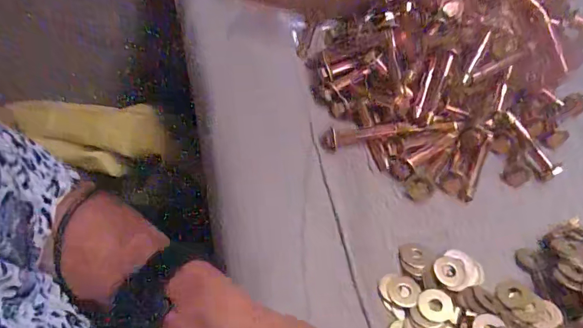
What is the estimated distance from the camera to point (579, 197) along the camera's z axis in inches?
13.05

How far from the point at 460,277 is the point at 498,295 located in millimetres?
29

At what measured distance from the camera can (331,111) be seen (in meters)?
0.352

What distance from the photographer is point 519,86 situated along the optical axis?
0.374m

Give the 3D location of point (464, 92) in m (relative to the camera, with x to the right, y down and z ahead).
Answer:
(0.147, -0.061, 0.359)

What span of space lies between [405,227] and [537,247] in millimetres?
98

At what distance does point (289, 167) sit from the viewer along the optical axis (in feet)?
1.079

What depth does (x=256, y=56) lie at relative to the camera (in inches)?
16.47

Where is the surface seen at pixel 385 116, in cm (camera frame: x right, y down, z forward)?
(7.5, -3.8, 33.7)

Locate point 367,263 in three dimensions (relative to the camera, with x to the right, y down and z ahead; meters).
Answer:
(0.052, 0.067, 0.283)

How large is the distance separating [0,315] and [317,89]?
26.7cm

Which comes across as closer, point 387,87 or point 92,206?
point 92,206

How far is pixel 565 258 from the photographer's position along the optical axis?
11.12 inches

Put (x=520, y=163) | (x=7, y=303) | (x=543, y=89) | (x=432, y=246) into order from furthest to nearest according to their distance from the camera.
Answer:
1. (x=543, y=89)
2. (x=520, y=163)
3. (x=432, y=246)
4. (x=7, y=303)

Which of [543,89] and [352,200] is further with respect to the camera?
[543,89]

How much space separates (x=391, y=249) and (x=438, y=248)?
33 millimetres

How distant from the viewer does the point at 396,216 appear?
0.307 metres

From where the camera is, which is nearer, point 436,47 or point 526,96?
point 436,47

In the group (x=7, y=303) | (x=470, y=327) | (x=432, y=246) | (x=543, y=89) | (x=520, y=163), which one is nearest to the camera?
(x=7, y=303)

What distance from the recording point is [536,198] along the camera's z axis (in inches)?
12.99

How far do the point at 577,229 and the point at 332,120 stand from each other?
0.199 m

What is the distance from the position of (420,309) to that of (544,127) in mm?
210

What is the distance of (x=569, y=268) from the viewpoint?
27.6 cm
